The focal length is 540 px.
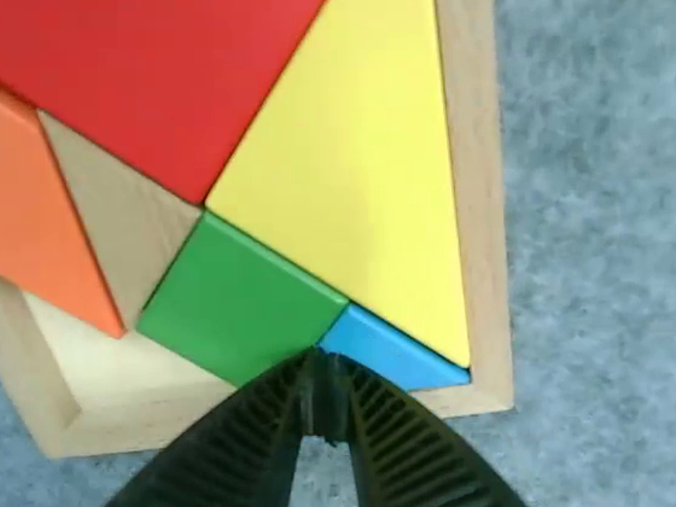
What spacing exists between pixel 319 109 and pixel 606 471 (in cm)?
12.3

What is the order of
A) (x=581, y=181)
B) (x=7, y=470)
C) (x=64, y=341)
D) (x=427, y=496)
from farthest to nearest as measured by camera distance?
1. (x=7, y=470)
2. (x=64, y=341)
3. (x=581, y=181)
4. (x=427, y=496)

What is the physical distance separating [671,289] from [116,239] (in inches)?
4.81

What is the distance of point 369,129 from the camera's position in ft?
0.334

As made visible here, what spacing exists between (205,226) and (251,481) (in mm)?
51

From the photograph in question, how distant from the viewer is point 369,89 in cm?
9.9

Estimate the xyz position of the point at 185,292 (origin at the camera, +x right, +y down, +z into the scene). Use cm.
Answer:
(-3.3, 0.8, 11.9)

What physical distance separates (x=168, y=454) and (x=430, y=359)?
6.0 cm

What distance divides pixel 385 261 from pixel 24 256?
0.252ft

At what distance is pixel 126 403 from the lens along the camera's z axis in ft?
0.471

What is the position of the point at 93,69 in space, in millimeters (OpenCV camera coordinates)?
(-44, -33, 101)

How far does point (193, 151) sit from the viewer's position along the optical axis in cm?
10.6

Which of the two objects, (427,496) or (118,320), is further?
(118,320)

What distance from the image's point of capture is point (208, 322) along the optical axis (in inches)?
4.81

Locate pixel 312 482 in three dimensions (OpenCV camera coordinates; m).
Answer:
(-0.007, 0.064, 0.153)

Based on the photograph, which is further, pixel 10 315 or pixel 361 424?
pixel 10 315

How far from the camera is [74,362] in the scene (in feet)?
0.455

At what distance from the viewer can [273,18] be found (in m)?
0.095

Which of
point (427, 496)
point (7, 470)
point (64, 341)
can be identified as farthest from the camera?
point (7, 470)

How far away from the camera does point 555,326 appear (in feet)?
0.418

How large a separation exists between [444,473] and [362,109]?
6.5 centimetres

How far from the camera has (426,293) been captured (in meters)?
0.116
